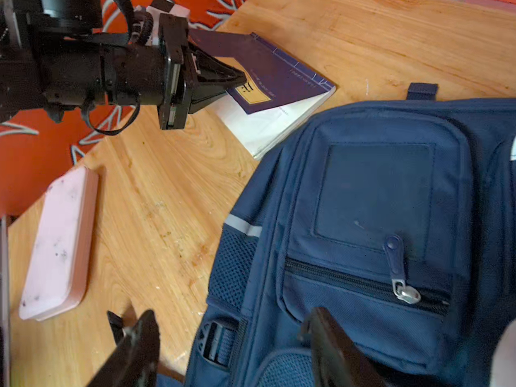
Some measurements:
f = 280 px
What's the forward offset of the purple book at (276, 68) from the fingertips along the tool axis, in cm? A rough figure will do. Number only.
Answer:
35
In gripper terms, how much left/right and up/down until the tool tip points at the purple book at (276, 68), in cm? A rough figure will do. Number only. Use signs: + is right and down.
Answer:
[7, -2]
